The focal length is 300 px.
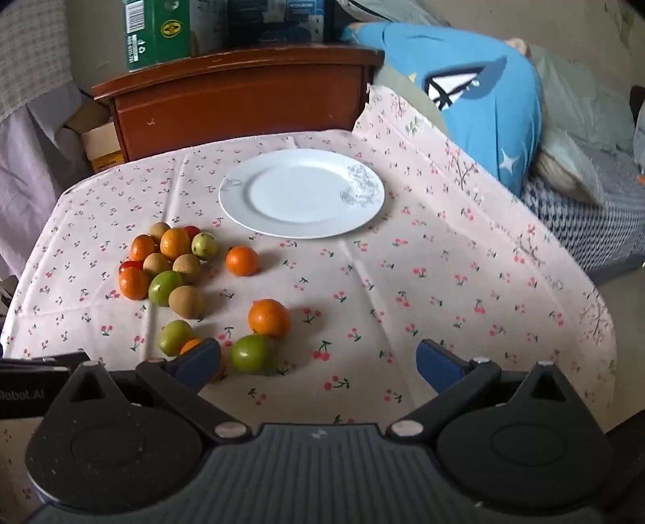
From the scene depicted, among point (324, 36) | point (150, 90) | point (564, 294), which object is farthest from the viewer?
point (324, 36)

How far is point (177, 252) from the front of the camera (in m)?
0.237

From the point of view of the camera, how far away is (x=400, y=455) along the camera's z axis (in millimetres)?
48

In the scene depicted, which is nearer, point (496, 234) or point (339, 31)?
point (496, 234)

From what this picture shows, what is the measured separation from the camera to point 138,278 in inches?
8.34

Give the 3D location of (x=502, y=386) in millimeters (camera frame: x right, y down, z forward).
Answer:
(54, 34, 72)

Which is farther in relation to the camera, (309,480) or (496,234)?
(496,234)

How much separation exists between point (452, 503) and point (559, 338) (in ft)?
0.772

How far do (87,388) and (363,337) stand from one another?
16.9 centimetres

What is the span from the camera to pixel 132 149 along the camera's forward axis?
0.387 metres

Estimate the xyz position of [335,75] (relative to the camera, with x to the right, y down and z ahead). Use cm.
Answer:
(2.5, -30.4, 39.4)

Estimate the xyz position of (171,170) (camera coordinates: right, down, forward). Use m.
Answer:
(-0.222, -0.151, 0.396)

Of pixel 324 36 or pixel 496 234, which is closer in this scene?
pixel 496 234

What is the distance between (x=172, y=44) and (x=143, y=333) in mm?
379

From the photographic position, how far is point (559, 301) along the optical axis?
0.679 ft

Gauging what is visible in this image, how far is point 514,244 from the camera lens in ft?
0.817

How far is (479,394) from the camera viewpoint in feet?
0.222

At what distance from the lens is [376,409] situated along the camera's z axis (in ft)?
0.530

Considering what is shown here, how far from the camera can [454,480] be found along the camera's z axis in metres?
0.040

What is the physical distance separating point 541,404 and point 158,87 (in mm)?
504

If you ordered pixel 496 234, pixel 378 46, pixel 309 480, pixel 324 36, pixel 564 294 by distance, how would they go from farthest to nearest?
pixel 324 36 > pixel 378 46 > pixel 496 234 > pixel 564 294 > pixel 309 480

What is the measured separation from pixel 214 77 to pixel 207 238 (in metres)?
0.281

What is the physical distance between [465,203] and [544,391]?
0.275 meters
